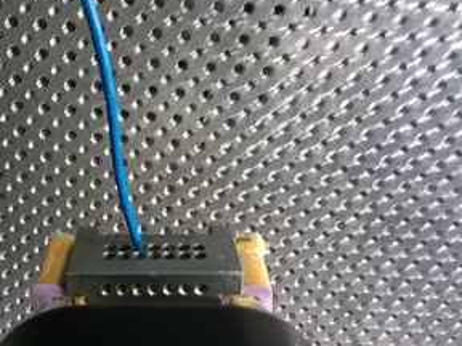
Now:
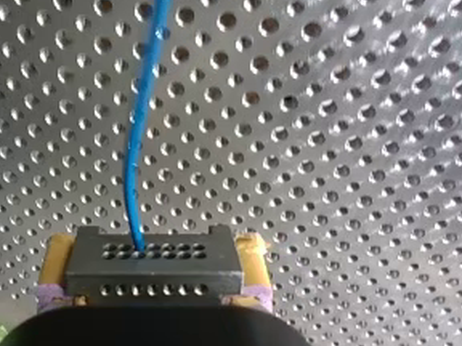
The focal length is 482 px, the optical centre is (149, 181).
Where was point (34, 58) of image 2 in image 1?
out of view
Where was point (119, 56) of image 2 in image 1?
[14, 243]
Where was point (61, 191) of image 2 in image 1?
out of view
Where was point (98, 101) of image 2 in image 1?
[4, 267]
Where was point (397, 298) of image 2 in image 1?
out of view
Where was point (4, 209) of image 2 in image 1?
out of view
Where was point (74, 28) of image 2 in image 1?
out of view
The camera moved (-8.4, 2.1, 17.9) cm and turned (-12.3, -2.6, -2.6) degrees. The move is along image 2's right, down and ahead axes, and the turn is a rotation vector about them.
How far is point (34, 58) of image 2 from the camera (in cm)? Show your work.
In image 1: out of view, so can't triangulate
Estimated depth ~ 25.6 cm
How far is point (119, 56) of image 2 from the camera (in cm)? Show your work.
In image 1: (14, 243)
Lens distortion: small
Without the rotation = (14, 243) rotated by (12.3, 2.6, 2.6) degrees = (37, 133)
Disparity in x = 37 - 119 = -82 px
Pixels from centre = 37 - 149 = -112 px
Depth = (focal length * move right - pixels from centre * move ahead) / disparity = (482 * (-8.4) - (-112) * 17.9) / (-82) = (-4048.8 - (-2004.8)) / (-82) = -2044 / (-82) = 24.9 cm
